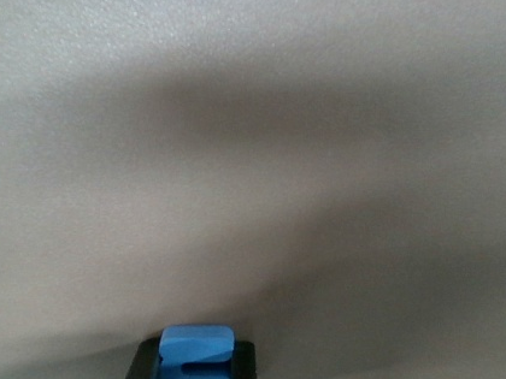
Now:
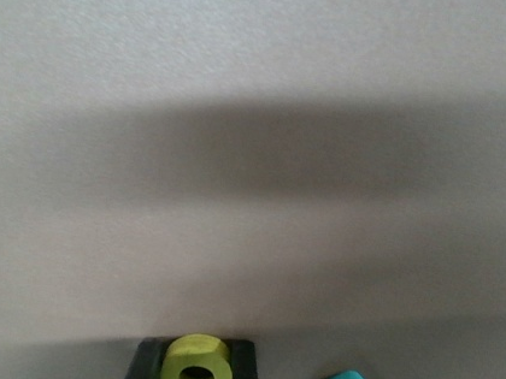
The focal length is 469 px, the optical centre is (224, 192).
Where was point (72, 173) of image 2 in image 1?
[89, 293]
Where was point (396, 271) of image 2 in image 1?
[408, 328]
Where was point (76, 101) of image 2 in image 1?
[81, 228]
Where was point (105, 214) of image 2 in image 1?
[126, 324]
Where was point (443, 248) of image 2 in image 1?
[448, 301]
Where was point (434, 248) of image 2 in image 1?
[439, 303]
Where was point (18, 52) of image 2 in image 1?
[18, 193]
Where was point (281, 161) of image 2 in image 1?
[284, 251]
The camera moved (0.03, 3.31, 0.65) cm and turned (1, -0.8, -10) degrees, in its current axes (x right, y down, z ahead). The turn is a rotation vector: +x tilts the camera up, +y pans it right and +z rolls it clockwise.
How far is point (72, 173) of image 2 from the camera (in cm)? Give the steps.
Match in image 1: (89, 293)
Lens distortion: small
With the camera's turn undone = (89, 293) rotated by (-1, 0.8, 10) degrees = (79, 277)
Disparity in y = 277 − 173 = 104 px
Pixels from centre = 277 − 192 = 85 px
Depth = (focal length × move down − pixels from centre × move ahead) ÷ disparity = (469 × 3.31 − 85 × 0.65) ÷ 104 = (1552.39 − 55.25) ÷ 104 = 1497.14 ÷ 104 = 14.4 cm
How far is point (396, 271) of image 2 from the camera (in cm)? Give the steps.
Match in image 1: (408, 328)
Lens distortion: small
With the camera's turn undone = (408, 328) rotated by (-1, 0.8, 10) degrees = (389, 368)
Disparity in y = 368 − 271 = 97 px
Pixels from centre = 368 − 192 = 176 px
Depth = (focal length × move down − pixels from centre × move ahead) ÷ disparity = (469 × 3.31 − 176 × 0.65) ÷ 97 = (1552.39 − 114.4) ÷ 97 = 1437.99 ÷ 97 = 14.8 cm
